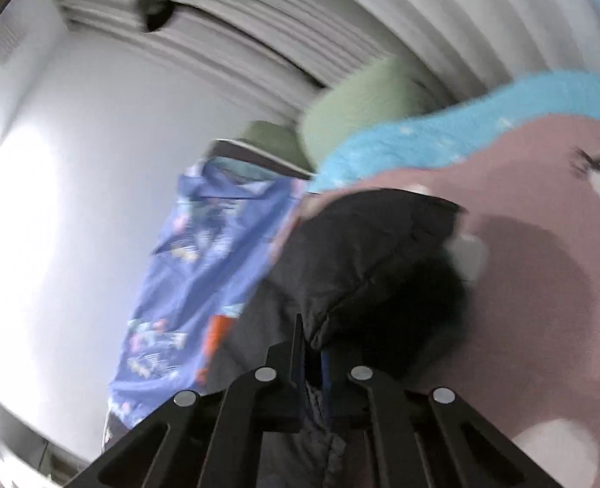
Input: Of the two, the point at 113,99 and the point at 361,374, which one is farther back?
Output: The point at 113,99.
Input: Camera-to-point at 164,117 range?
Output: ~1097 millimeters.
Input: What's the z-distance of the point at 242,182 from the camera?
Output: ~988 millimeters.
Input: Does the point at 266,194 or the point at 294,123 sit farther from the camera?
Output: The point at 294,123.
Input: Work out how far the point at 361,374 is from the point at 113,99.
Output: ~1592 millimeters.
